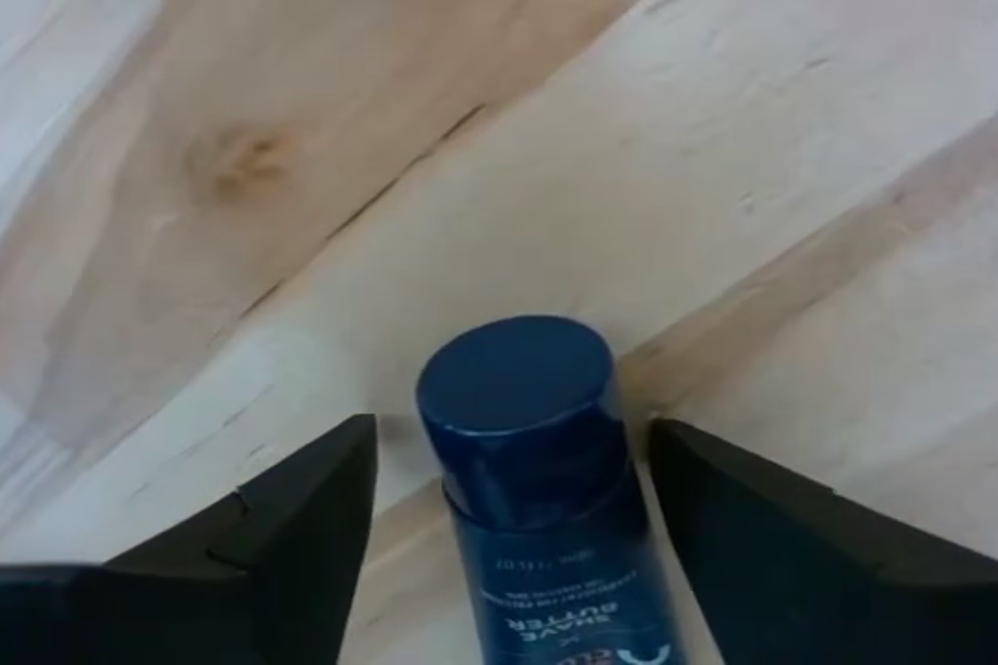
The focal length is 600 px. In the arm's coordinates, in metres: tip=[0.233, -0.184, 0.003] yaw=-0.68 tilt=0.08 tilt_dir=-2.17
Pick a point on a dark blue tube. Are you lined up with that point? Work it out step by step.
Dark blue tube: at (540, 499)
Spot straight below the gripper: (517, 442)
Error right in the picture ≈ 0.002 m
Error up in the picture ≈ 0.005 m (as if seen from straight overhead; perspective puts the point's pixel below the landing spot)
Picture right, in the arm's axes = (cos(yaw), sin(yaw)) = (cos(-0.68), sin(-0.68)) = (0.778, -0.629)
Picture up, in the arm's axes = (-sin(yaw), cos(yaw)) = (0.629, 0.778)
Move = error right · picture right + error up · picture up = 0.002 · (0.778, -0.629) + 0.005 · (0.629, 0.778) = (0.005, 0.003) m
Goal = tip + move = (0.233, -0.184) + (0.005, 0.003) = (0.238, -0.181) m
Length of the move = √(0.005² + 0.003²) = 0.006 m
Lined up (within 0.02 m)? 0.006 < 0.02, so yes
